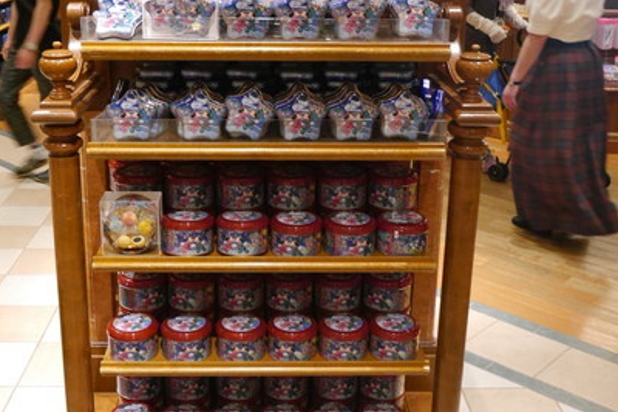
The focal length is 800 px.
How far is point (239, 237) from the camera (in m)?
1.937
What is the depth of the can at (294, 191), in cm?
204.9
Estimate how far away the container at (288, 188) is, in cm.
204.9
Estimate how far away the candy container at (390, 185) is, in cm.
209.7
